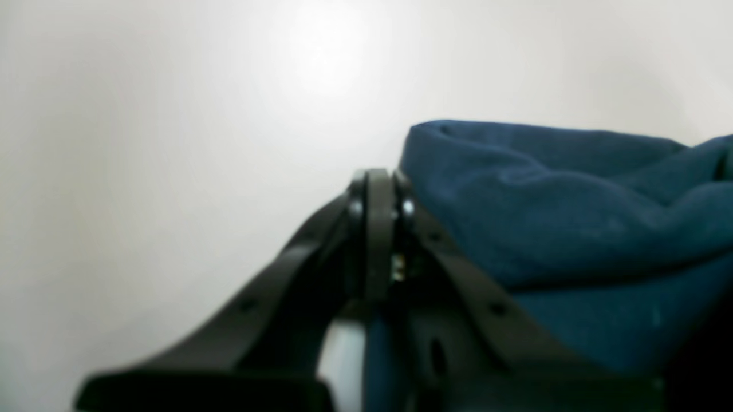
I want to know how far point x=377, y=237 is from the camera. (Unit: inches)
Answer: around 3.8 inches
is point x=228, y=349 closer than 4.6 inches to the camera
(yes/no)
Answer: yes
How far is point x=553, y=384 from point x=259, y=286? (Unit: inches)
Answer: around 2.2 inches
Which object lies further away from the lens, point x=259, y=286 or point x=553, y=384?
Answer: point x=259, y=286
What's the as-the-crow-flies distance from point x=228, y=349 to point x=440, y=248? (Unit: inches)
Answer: around 2.1 inches
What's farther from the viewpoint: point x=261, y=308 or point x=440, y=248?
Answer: point x=440, y=248
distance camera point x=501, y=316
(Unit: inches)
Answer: around 2.4 inches
